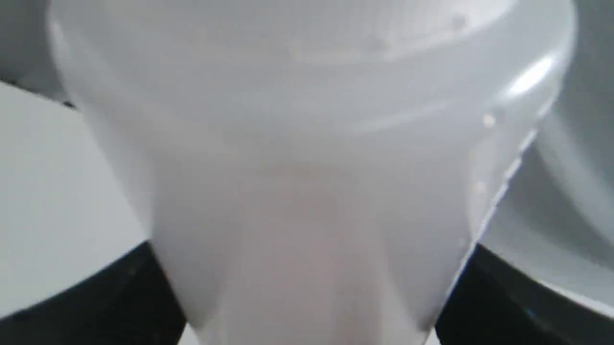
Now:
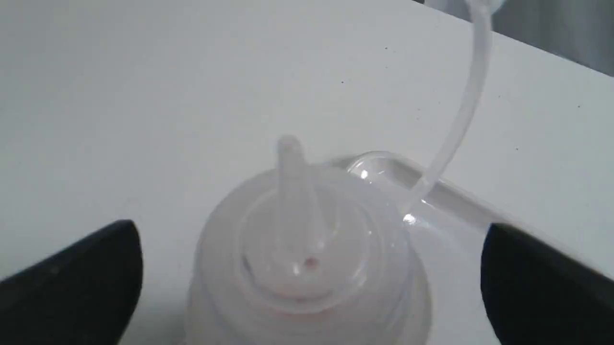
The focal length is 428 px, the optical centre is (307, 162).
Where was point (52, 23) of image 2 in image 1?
out of view
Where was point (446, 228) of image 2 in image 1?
out of view
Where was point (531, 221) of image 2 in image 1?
out of view
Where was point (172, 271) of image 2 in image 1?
out of view
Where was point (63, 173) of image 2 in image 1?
out of view
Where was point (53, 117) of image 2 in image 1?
out of view
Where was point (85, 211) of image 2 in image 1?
out of view
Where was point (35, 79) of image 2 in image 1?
out of view
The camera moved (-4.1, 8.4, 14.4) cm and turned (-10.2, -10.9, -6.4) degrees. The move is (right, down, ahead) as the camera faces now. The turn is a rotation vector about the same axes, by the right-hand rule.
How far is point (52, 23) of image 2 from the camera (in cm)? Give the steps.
In image 1: out of view, so can't triangulate
Estimated depth ≈ 43.9 cm
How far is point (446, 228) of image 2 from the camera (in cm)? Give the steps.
In image 1: out of view, so can't triangulate
Estimated depth ≈ 30.5 cm
